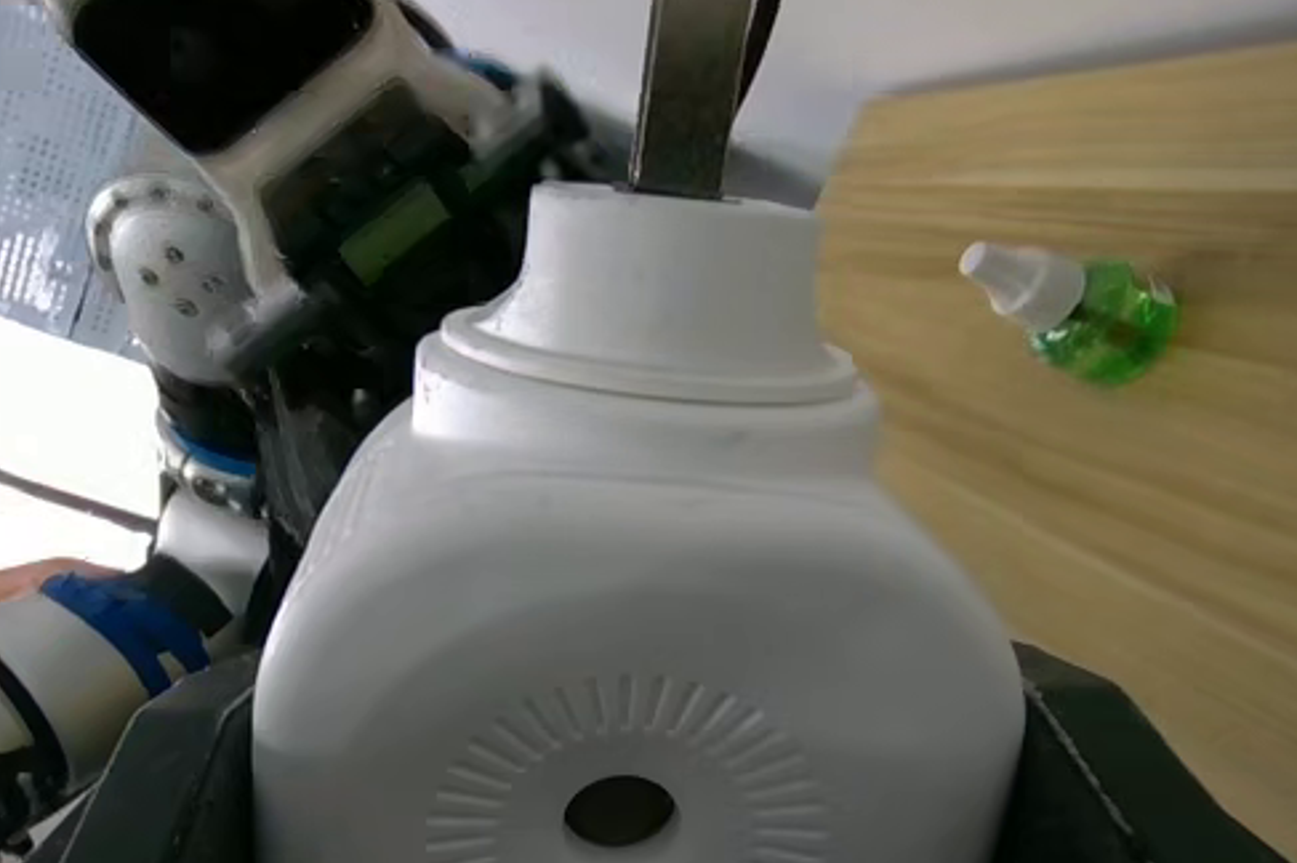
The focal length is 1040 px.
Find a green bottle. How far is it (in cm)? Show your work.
Pixel: (1101, 320)
Edge pixels: (993, 306), (1172, 331)
Apparent size = √((1172 − 993)² + (331 − 306)²) = 181 px
Physical size ≈ 6.3 cm
Depth = focal length × physical size / apparent size = 1040 × 6.3 / 181 = 36.2 cm
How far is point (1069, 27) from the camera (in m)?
0.452
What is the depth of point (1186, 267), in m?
0.378
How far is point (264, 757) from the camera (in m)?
0.075
